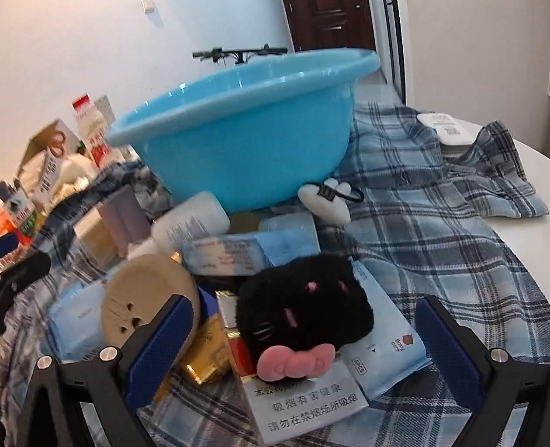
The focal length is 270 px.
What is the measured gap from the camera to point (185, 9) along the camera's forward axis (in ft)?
3.954

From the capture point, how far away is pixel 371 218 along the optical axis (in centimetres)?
21.3

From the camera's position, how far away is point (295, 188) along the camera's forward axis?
0.237m

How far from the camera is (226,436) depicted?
0.122 meters

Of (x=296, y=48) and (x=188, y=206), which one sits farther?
(x=296, y=48)

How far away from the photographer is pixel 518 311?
0.361 ft

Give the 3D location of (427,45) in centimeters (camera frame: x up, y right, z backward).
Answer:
(90.0, 73.7, -96.3)

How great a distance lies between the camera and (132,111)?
28.9cm

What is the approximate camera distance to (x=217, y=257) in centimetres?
15.0

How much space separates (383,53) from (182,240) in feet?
11.562

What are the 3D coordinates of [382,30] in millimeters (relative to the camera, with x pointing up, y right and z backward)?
(2301, 1200, -2385)

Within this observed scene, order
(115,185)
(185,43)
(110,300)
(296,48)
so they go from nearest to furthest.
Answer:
(110,300), (115,185), (185,43), (296,48)

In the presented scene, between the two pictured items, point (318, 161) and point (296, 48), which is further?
point (296, 48)

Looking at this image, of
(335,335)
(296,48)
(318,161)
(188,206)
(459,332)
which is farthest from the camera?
(296,48)

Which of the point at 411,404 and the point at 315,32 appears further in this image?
the point at 315,32

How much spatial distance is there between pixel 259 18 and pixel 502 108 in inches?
94.51

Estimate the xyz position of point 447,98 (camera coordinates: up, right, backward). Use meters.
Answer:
(0.681, 0.917, -1.117)

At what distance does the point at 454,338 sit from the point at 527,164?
0.299 metres

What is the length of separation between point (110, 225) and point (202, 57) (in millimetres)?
1237

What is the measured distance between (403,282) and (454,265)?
48mm

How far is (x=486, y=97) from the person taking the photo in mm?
1006

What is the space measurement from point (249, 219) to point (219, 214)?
0.134 feet

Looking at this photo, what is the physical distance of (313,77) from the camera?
0.493 ft
